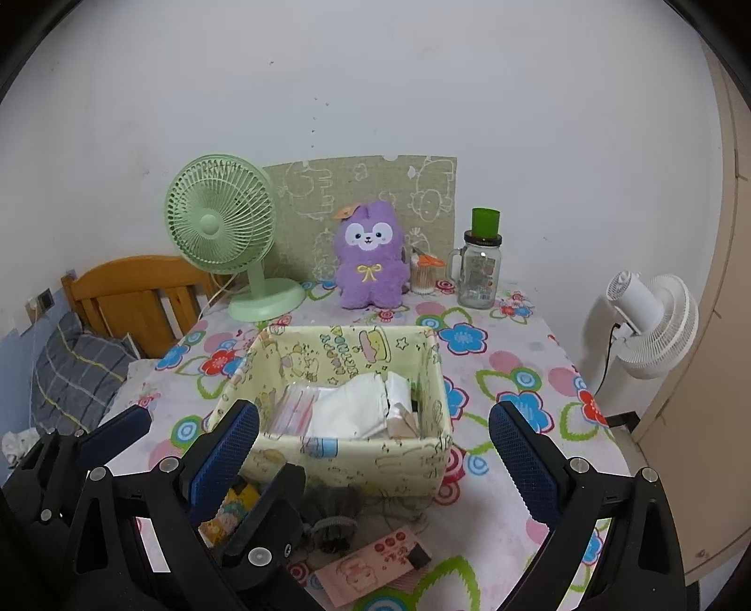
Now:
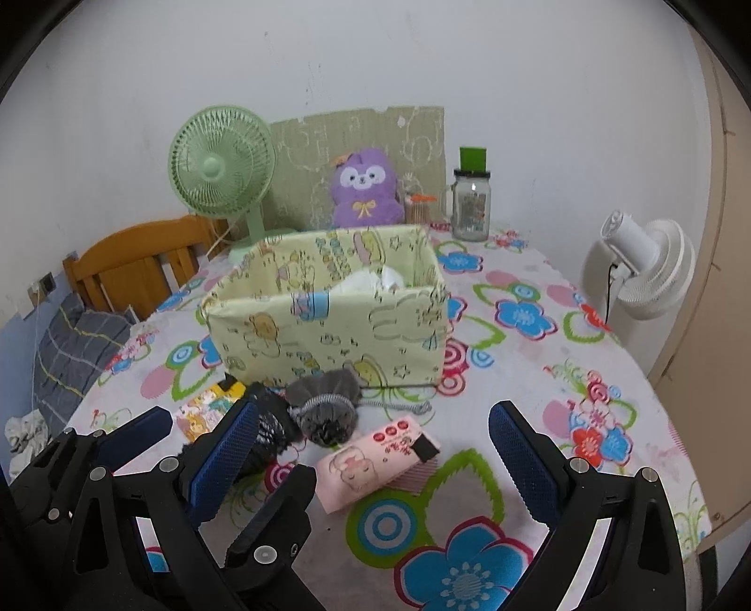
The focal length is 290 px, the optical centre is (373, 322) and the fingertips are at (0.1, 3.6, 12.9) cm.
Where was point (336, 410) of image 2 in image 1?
[343, 531]
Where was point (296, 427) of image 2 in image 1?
[307, 537]
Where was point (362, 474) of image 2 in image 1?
[364, 579]
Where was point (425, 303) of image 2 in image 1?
[429, 453]
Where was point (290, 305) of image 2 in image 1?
[300, 447]
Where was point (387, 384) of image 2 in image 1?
[388, 495]
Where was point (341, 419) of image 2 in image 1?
[347, 536]
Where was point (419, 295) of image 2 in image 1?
[424, 447]
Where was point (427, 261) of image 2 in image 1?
[434, 388]
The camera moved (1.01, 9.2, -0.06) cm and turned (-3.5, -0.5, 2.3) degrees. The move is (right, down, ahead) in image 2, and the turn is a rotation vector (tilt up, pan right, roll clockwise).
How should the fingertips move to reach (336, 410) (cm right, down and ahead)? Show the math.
In image 1: (343, 531)
Lens distortion: too large to triangulate
Depth by eye ≈ 19.5 cm
Right of the camera ≈ -2.5 cm
Down from the camera ≈ 6.2 cm
Offset = (right, down, depth) − fingertips = (-2.5, 6.2, 19.5) − (0.1, 3.6, 12.9) = (-2.6, 2.6, 6.6) cm
Would the fingertips close on that exact spot? no
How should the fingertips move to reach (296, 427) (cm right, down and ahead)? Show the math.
In image 1: (307, 537)
Lens distortion: too large to triangulate
Depth by eye ≈ 19.9 cm
Right of the camera ≈ -5.7 cm
Down from the camera ≈ 7.8 cm
Offset = (right, down, depth) − fingertips = (-5.7, 7.8, 19.9) − (0.1, 3.6, 12.9) = (-5.8, 4.2, 7.0) cm
Would the fingertips close on that exact spot? no
